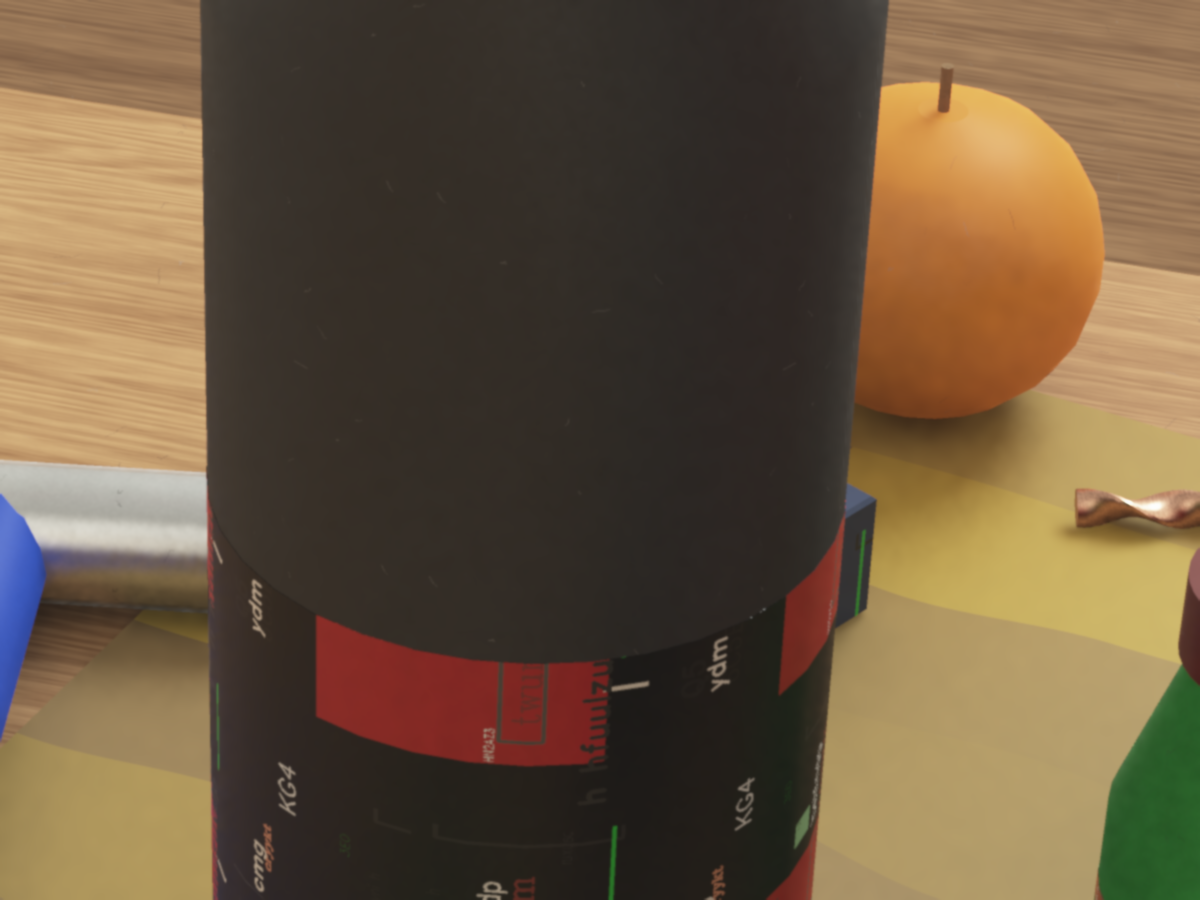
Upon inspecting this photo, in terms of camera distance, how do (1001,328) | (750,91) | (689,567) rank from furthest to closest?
1. (1001,328)
2. (689,567)
3. (750,91)

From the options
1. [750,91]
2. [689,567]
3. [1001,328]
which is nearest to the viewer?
[750,91]

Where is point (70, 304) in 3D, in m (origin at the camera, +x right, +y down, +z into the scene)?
(-0.114, -0.031, 0.905)

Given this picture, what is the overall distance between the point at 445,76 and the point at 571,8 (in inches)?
0.67

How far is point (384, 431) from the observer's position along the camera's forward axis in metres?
0.528

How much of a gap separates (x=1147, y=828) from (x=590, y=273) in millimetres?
147

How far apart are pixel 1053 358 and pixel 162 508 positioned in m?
0.189

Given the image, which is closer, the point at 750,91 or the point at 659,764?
the point at 750,91

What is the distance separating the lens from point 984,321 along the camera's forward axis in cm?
84.2

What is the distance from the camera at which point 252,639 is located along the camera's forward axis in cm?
56.4

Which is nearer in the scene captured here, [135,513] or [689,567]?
[689,567]

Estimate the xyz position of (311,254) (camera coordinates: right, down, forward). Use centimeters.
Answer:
(-3.6, -2.4, 52.0)

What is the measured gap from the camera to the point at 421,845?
562mm

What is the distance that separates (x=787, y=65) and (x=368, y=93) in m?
0.051

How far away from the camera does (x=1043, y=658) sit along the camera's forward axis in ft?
2.660

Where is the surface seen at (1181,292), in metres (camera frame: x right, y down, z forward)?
(0.128, -0.035, 0.928)

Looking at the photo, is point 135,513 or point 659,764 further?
point 135,513

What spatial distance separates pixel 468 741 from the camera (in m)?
0.550

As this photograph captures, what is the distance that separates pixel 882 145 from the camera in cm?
84.7

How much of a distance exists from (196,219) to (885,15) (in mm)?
426

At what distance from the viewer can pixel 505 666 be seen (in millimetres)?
543

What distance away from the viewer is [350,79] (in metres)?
0.505

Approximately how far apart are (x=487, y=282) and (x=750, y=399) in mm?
41
